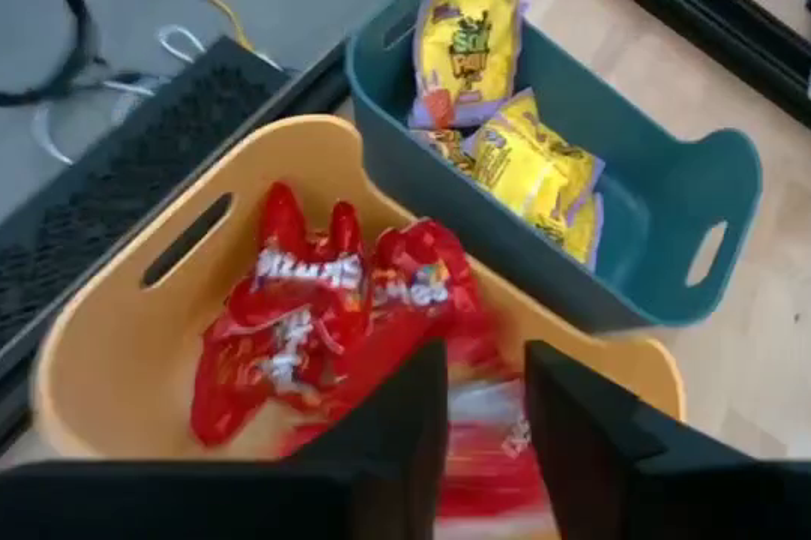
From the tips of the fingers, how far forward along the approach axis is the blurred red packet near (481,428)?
About 8.1 centimeters
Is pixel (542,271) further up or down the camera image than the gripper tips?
Up
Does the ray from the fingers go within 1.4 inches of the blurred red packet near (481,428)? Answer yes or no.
No
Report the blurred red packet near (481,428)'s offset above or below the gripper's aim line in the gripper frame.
8.0 centimeters down
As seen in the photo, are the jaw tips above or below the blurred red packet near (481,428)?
Above
